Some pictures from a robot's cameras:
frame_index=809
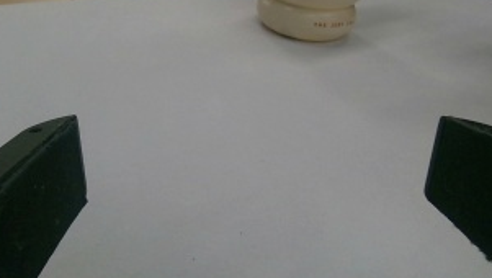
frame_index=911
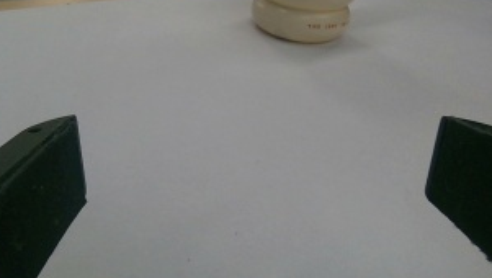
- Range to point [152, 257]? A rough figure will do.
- 151 millimetres
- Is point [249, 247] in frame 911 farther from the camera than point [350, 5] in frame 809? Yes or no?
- No
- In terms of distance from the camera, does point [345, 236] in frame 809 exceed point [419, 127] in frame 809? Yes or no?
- No
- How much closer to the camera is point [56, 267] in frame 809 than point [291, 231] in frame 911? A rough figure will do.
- 34 millimetres
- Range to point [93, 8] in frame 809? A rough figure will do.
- 352 millimetres
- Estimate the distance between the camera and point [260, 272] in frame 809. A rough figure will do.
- 152 millimetres
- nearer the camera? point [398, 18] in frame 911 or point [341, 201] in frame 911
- Point [341, 201] in frame 911
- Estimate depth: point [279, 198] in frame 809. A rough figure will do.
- 185 millimetres
